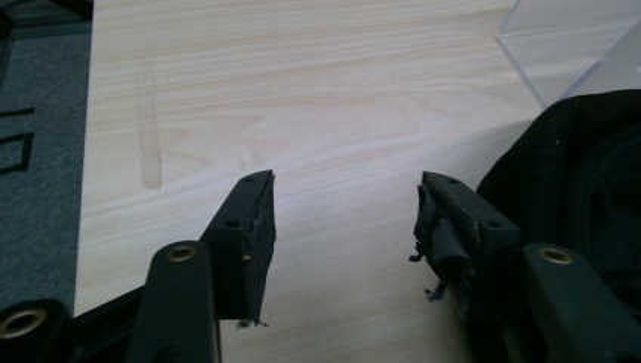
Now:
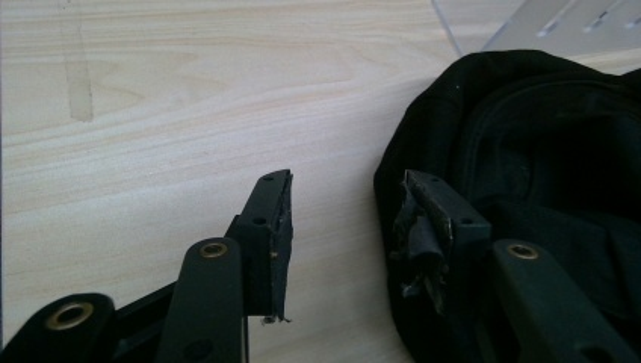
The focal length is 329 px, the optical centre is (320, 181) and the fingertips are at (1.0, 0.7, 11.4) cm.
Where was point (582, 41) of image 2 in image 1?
out of view
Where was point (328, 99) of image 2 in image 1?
[396, 154]
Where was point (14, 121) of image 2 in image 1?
[92, 191]
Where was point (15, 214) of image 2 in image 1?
[88, 286]
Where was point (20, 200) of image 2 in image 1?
[93, 271]
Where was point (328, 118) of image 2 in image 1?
[397, 176]
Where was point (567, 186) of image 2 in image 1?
out of view
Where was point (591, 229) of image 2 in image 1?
out of view
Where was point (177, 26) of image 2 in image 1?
[241, 90]
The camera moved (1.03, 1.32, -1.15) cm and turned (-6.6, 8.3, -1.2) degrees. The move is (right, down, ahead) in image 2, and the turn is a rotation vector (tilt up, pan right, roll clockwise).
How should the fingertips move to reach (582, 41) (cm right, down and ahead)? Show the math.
In image 1: out of view, so can't triangulate
Depth by eye ~ 23.3 cm
Right of the camera ~ 18.8 cm
Down from the camera ~ -10.0 cm
From the fingertips = (right, down, depth) - fingertips = (18.8, -10.0, 23.3) - (1.0, 0.7, 11.4) = (17.8, -10.7, 11.9) cm
Between the fingers? no
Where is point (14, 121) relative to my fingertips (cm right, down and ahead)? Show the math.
In image 1: (92, 191)
Lens distortion: small
With the camera's turn undone = (92, 191) rotated by (6.6, -8.3, 1.2) degrees = (12, 146)
Disparity in y = 146 - 121 = 25 px
Pixels from centre = 146 - 181 = -35 px
Depth = (focal length * move down - pixels from centre * move ahead) / disparity = (329 * 1.32 - (-35) * (-1.15)) / 25 = (434.28 - 40.25) / 25 = 394.03 / 25 = 15.8 cm
Right of the camera ~ -14.9 cm
Down from the camera ~ -2.9 cm
From the fingertips = (right, down, depth) - fingertips = (-14.9, -2.9, 15.8) - (1.0, 0.7, 11.4) = (-15.9, -3.6, 4.4) cm
Between the fingers? no
